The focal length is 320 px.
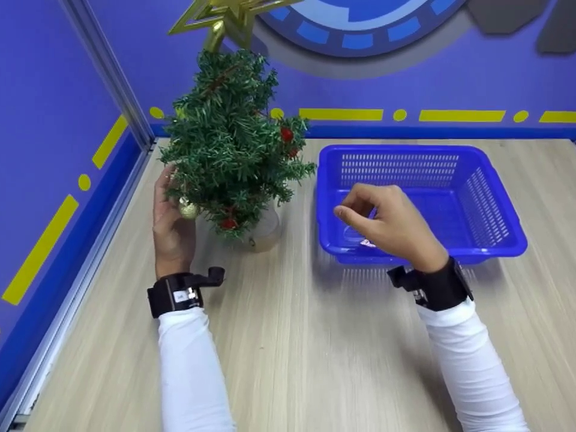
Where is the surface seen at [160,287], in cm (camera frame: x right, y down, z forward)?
(-19.3, 10.9, 50.9)

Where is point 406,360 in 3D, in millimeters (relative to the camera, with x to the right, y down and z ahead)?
(192, 234, 503)

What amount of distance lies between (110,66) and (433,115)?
77.9 cm

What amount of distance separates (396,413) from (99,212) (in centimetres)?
72.3

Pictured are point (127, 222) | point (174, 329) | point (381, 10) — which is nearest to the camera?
point (174, 329)

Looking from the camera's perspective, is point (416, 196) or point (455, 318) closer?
point (455, 318)

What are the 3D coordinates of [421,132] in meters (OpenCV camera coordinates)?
(0.361, -0.228, 0.826)

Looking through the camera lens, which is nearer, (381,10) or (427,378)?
(427,378)

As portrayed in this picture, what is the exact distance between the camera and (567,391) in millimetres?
452

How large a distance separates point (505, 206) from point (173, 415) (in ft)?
2.013

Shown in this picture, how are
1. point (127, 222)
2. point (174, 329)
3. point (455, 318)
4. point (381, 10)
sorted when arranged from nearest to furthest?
point (455, 318) → point (174, 329) → point (381, 10) → point (127, 222)

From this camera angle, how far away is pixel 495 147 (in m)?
0.787

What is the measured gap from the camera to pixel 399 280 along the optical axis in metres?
0.434

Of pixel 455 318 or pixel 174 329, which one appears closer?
pixel 455 318

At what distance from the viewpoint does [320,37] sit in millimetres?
673

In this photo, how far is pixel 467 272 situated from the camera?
58.6cm

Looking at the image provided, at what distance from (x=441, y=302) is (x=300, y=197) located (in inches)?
16.33

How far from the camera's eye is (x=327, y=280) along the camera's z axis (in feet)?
1.957

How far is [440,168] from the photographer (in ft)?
2.196

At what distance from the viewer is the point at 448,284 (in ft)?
1.215

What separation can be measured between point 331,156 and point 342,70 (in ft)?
0.810

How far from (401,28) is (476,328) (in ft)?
1.976

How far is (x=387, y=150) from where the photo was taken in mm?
650
